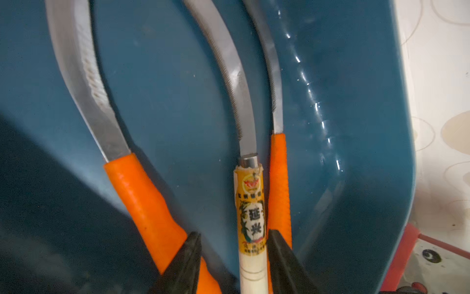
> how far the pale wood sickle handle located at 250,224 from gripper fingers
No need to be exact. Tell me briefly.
About 0.03 metres.
